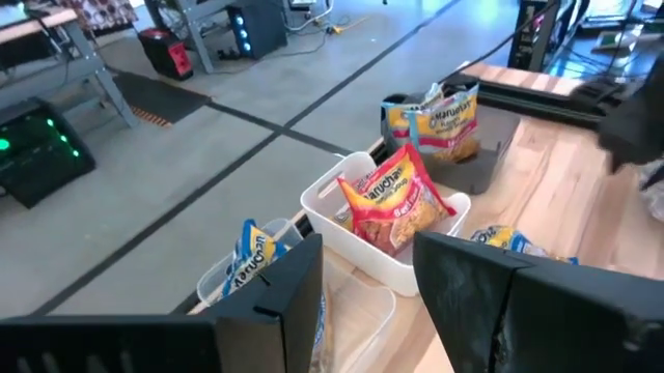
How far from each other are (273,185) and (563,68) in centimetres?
198.1

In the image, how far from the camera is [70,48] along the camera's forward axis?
2.053 m

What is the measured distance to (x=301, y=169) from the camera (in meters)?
1.808

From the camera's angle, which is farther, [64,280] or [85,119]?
[85,119]

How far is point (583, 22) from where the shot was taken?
2.448m

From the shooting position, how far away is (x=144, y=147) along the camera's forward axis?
2.190 m

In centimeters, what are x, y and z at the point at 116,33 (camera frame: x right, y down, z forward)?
(-234.9, -168.1, 357.3)

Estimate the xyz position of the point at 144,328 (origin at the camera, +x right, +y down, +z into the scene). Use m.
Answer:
(-0.020, 0.015, 0.035)

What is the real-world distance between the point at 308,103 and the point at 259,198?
0.922m

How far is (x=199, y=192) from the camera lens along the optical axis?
5.839 ft

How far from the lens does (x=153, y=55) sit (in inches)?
107.49

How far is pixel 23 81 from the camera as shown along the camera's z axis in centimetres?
183.8

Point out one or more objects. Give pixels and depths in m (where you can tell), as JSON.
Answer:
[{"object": "red-trimmed packet", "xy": [395, 197], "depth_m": 0.434}, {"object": "dark grey bin", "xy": [488, 155]}]

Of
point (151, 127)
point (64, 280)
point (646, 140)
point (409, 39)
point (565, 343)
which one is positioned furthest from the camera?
point (409, 39)

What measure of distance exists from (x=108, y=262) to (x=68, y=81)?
1.245 m

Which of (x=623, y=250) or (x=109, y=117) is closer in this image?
(x=623, y=250)

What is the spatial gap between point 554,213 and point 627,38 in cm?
259.1

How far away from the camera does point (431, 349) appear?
37.6 cm
